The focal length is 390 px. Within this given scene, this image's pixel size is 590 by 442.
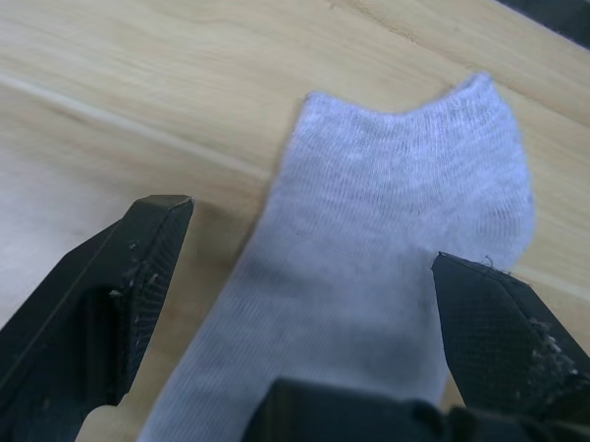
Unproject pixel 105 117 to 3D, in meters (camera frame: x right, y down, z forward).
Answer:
(-0.054, -0.030, 0.110)

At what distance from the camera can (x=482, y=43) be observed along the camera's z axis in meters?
0.138

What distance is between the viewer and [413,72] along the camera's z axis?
13.1 cm

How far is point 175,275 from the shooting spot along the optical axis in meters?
0.101

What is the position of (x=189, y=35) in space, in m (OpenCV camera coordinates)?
(-0.032, -0.057, 0.118)

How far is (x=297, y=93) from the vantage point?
0.398 feet

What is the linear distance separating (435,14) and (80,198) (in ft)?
0.433

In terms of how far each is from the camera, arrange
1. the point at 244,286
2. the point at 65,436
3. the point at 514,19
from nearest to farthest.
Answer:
the point at 65,436, the point at 244,286, the point at 514,19

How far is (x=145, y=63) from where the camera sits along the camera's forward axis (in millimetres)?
114

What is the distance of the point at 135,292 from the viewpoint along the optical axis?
6.3cm

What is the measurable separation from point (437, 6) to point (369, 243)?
0.093 meters

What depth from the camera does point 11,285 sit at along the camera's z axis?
0.098 metres

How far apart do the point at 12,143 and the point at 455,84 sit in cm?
13.9

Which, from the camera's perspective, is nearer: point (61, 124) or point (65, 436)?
point (65, 436)

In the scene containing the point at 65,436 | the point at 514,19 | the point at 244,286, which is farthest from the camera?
the point at 514,19

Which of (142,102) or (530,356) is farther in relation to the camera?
(142,102)

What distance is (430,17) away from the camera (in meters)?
0.136

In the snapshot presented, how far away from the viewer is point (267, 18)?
124 millimetres

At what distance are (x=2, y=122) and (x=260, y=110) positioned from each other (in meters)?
0.072

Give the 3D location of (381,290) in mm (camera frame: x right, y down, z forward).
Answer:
(24, 20, 109)

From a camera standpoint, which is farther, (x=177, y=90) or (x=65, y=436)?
(x=177, y=90)

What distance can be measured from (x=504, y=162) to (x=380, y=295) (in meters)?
0.062

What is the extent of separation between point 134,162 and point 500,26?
0.137 metres
